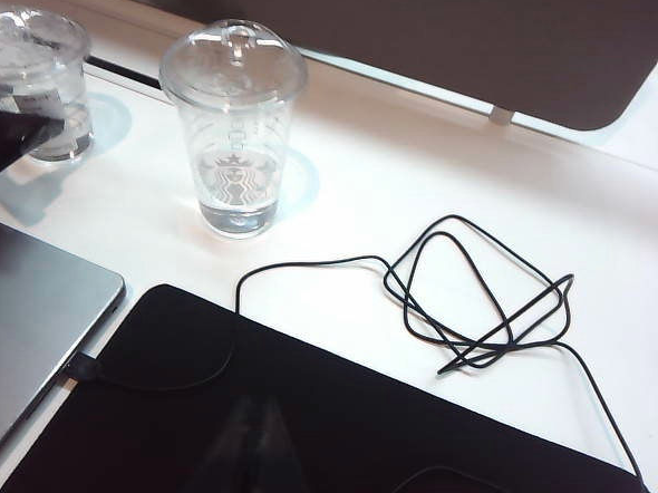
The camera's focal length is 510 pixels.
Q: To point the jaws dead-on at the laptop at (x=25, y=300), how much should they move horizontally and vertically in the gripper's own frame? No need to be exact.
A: Shift 19 cm to the left and 14 cm down.
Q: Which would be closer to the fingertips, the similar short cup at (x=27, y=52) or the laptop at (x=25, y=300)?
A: That's the laptop.
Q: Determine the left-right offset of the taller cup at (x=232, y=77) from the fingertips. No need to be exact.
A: It's 4 cm to the left.
